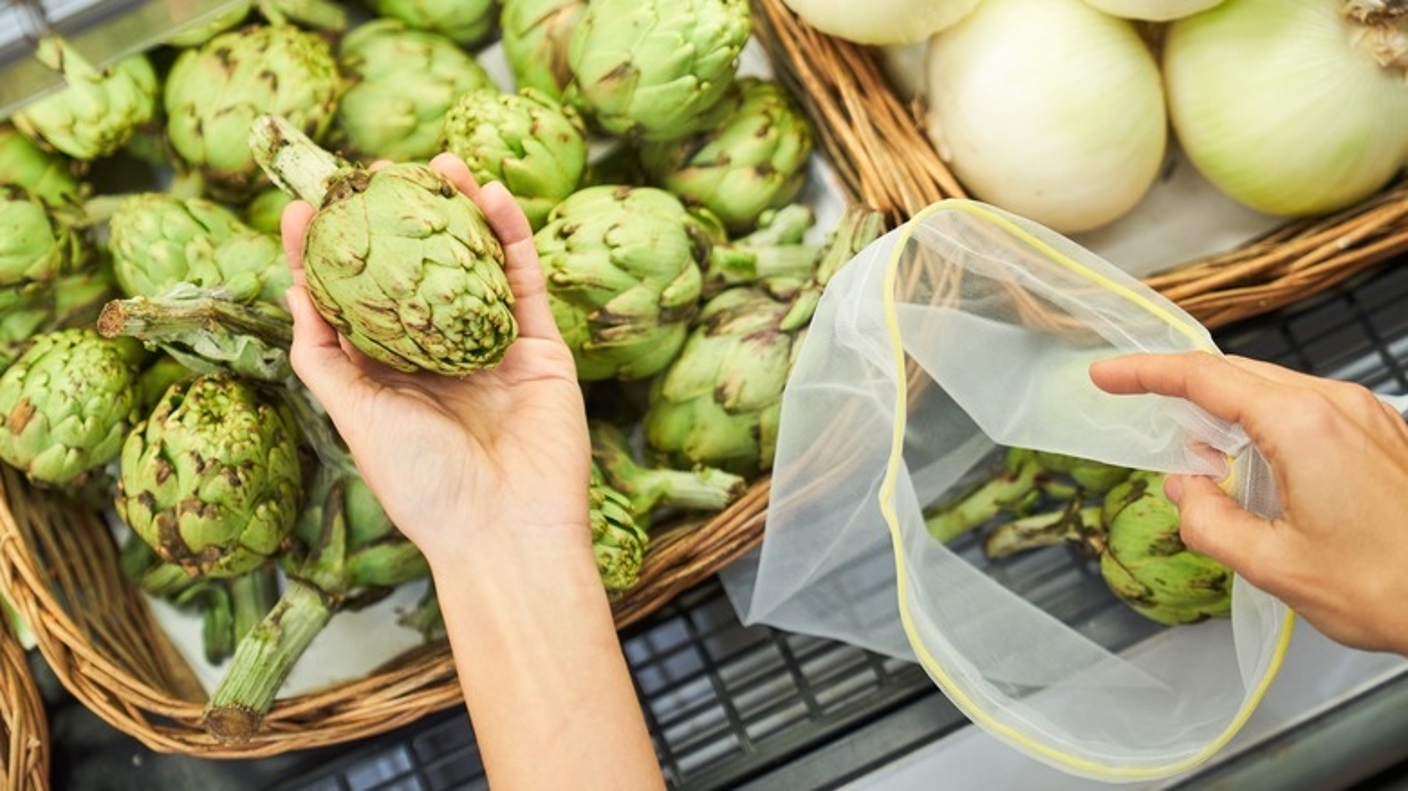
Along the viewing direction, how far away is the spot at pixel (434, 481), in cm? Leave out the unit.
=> 61.9
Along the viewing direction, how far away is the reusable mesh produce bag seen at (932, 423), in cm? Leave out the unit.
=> 71.9
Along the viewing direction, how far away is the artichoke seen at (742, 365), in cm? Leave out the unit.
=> 71.5
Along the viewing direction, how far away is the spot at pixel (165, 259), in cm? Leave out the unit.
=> 69.5
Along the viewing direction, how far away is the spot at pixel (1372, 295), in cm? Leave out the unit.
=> 81.6
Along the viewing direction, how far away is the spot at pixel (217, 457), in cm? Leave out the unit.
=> 64.8
